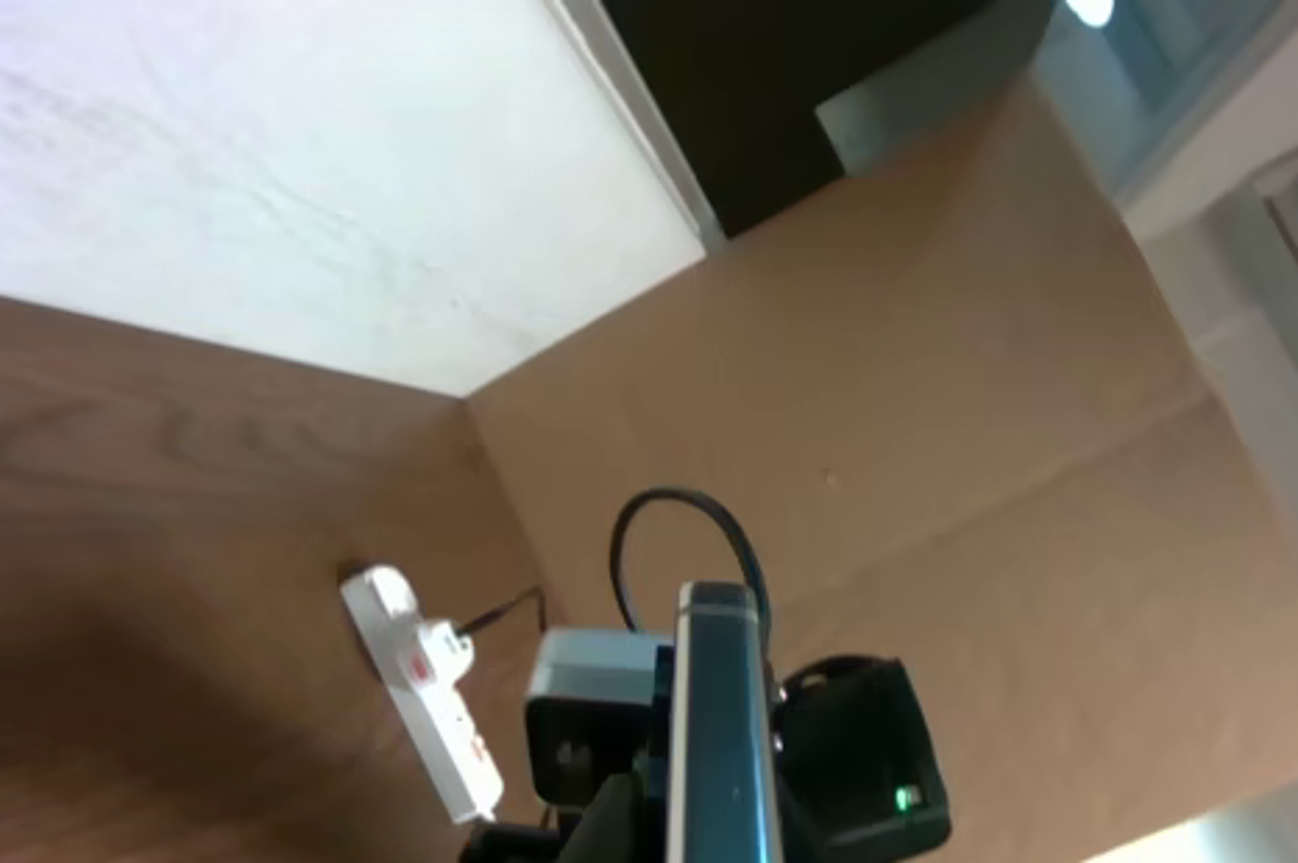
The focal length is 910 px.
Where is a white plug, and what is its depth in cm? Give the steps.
Position in the image: (419, 650)
Edges: (379, 567), (496, 801)
Span in the image = sqrt((496 - 379)^2 + (801 - 567)^2) = 262 px
Real span ≈ 20.5 cm
Depth = focal length * real span / span in the image = 910 * 20.5 / 262 = 71.2 cm
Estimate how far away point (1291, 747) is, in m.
0.95
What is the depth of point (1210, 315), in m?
3.03
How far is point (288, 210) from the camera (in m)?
0.58
